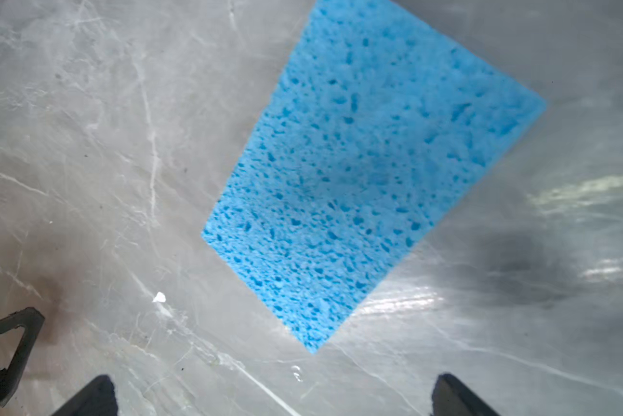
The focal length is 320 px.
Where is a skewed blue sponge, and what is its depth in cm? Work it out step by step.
Pixel: (391, 117)
Edge pixels: (267, 305), (441, 34)
Span in pixels = √((441 - 267)² + (305 - 34)²) = 322 px
True span ≈ 12.1 cm
Distance from the camera = focal length · true span / span in pixels = 320 · 12.1 / 322 = 12.0 cm
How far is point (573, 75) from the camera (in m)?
0.099
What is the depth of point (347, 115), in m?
0.119
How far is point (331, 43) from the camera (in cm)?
11.6
